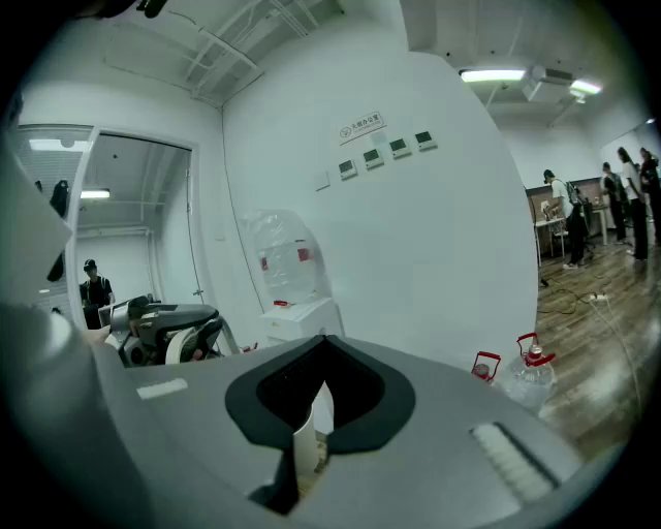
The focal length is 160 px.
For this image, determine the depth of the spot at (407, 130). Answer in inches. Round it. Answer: 21 in
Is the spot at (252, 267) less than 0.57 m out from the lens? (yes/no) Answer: No
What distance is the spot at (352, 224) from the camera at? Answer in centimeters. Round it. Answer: 72 cm
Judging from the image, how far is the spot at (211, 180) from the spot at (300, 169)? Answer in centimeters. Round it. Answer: 91 cm
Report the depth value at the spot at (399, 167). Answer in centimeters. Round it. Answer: 58 cm
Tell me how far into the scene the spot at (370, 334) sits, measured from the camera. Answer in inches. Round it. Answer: 30 in
